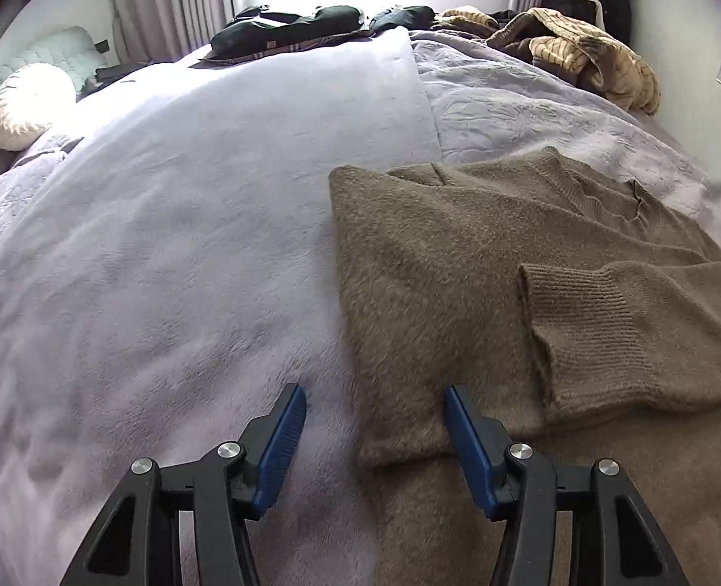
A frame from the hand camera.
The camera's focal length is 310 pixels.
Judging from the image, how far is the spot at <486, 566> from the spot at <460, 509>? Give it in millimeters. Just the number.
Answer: 27
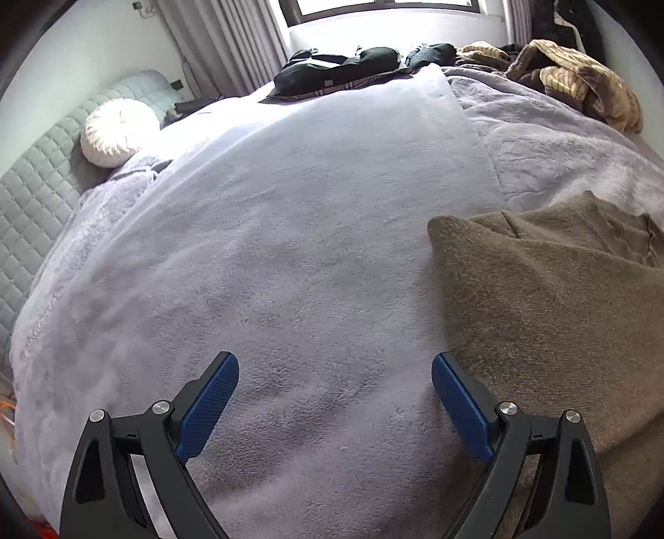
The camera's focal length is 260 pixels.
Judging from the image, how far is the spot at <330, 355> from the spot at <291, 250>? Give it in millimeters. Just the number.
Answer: 84
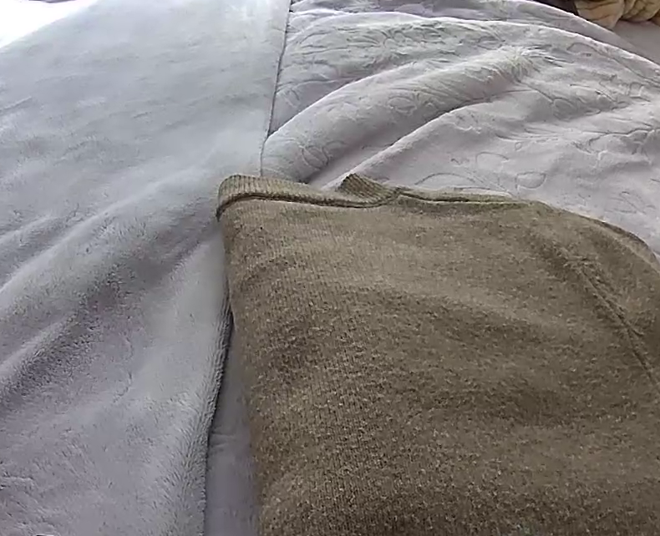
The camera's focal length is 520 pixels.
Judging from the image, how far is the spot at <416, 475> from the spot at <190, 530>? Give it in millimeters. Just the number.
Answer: 85
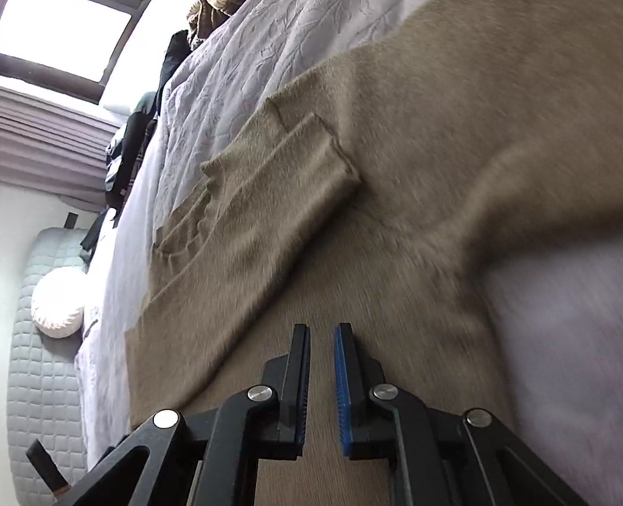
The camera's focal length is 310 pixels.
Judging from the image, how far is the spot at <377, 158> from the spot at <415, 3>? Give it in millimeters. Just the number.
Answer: 112
